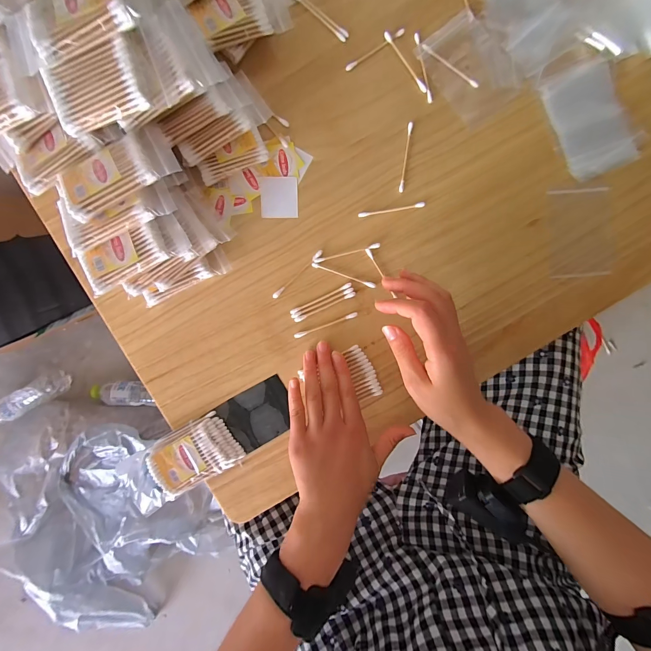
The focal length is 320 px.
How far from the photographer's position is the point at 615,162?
341 mm

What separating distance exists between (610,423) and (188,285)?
126.0 cm

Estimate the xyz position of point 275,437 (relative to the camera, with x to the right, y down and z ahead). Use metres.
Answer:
(-0.056, 0.125, 0.358)

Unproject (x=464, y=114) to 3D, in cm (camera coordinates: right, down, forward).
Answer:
(14.8, -22.5, 34.1)

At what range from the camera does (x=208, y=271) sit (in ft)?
1.09

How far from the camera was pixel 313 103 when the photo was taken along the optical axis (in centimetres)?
33.9

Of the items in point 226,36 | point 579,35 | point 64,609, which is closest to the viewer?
point 226,36

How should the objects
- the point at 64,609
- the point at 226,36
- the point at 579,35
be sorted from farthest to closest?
the point at 64,609, the point at 579,35, the point at 226,36

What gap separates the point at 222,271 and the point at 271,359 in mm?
107

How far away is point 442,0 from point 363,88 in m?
0.12

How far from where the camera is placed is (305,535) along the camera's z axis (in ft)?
0.90

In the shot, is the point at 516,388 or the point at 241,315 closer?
the point at 241,315

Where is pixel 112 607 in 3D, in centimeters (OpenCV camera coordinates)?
(-53.9, 71.4, 81.4)

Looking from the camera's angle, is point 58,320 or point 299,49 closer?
point 299,49

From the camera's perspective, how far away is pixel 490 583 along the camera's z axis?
12.10 inches

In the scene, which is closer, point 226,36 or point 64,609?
point 226,36

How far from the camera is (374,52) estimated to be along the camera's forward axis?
0.34m

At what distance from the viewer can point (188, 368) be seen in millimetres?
348

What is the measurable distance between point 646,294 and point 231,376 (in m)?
1.25

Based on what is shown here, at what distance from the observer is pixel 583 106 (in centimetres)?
34.2

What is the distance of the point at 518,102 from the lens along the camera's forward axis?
34.3cm

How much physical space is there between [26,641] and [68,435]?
0.70 m

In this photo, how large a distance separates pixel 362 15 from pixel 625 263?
0.39 meters
